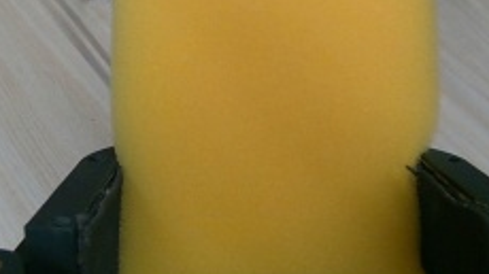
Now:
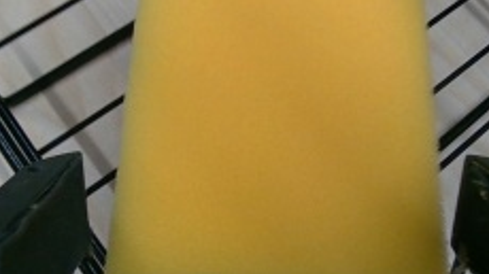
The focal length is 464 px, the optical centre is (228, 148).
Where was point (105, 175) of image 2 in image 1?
hidden
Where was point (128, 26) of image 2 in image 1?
out of view
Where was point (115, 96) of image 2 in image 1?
out of view
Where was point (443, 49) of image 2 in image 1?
out of view
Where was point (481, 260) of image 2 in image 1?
on the gripper
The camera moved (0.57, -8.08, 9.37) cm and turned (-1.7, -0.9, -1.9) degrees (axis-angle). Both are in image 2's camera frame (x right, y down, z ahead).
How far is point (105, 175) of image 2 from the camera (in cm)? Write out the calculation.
In image 1: hidden, so can't triangulate
Depth by eye: about 15.9 cm
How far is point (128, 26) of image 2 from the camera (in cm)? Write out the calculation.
In image 1: out of view, so can't triangulate
Depth by eye: about 17.7 cm
